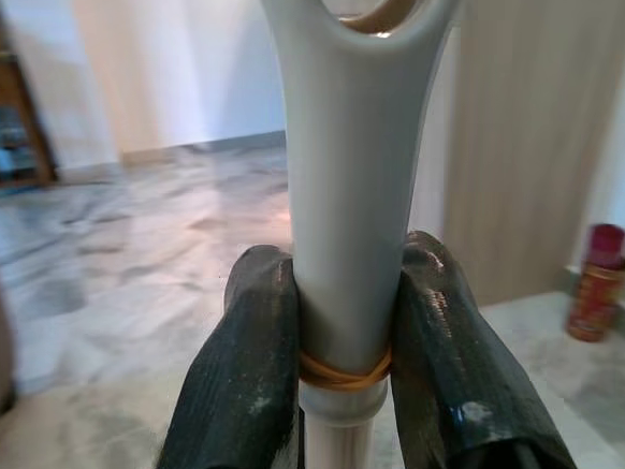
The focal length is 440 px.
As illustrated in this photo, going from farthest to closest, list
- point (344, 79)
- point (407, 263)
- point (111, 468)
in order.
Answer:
point (111, 468), point (407, 263), point (344, 79)

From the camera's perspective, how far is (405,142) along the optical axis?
6.6 cm

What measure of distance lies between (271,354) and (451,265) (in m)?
0.040

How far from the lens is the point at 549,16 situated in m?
0.921

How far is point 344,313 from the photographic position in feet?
0.253

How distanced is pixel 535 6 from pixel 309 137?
3.478 feet

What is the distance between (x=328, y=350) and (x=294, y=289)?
15mm

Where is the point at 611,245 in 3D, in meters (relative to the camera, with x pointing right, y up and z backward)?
(0.699, -0.025, -1.019)

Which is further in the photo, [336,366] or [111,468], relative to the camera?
[111,468]

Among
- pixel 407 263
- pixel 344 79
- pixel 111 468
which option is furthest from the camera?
pixel 111 468

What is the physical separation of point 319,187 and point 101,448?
109.0cm

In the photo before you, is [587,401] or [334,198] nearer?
[334,198]

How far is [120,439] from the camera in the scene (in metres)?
0.948

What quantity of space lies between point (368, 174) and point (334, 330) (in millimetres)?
30

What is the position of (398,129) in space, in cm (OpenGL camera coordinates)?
(1.2, 1.5, -6.4)

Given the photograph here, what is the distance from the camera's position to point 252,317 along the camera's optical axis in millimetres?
68

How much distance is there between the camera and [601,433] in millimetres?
911

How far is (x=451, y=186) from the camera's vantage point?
3.450ft

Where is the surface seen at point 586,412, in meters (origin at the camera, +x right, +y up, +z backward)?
(0.598, -0.389, -0.944)

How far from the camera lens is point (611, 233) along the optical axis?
1028 millimetres

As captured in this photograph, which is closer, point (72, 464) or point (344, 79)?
point (344, 79)

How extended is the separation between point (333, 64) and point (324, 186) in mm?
17

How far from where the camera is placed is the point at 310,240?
0.073m
